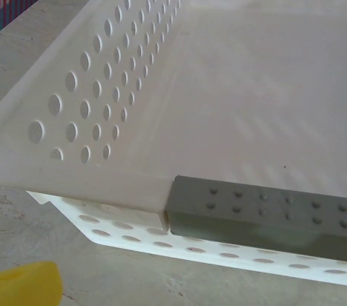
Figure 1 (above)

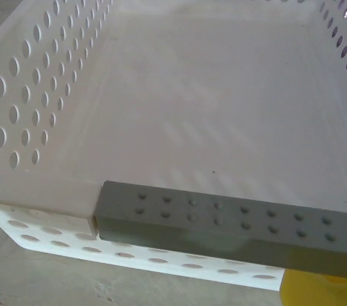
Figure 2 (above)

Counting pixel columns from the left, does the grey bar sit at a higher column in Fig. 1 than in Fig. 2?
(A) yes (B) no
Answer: (A) yes
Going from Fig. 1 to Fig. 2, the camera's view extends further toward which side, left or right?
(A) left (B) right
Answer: (B) right
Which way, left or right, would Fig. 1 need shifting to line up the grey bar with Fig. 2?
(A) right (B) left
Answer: (B) left
